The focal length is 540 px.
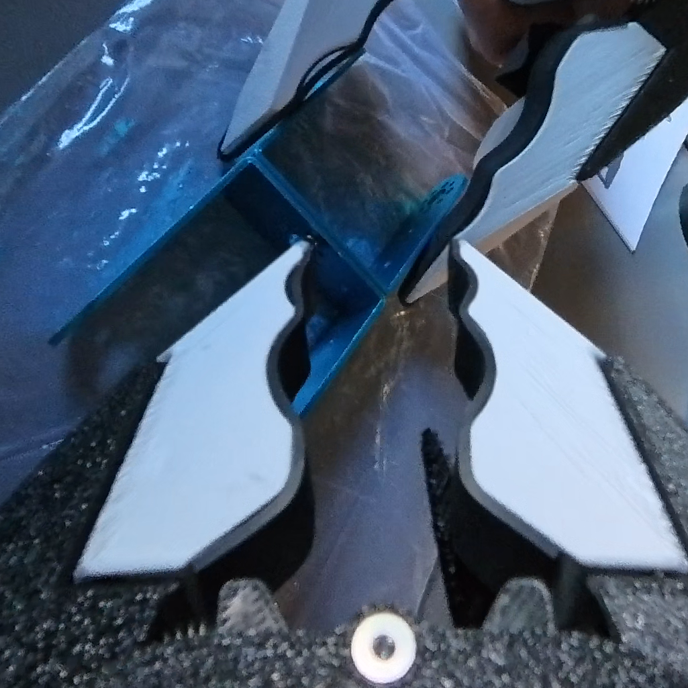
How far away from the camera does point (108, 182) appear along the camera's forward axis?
0.485 feet

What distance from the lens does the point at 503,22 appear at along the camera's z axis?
0.17 metres

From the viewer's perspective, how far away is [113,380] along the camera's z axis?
0.476 feet

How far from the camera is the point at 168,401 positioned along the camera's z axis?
8.9cm

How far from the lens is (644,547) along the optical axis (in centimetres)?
6.3

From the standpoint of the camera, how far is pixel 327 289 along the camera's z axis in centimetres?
17.1

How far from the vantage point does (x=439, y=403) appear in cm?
19.8

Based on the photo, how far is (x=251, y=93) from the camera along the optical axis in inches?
5.80

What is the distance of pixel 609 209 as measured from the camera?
0.27 metres
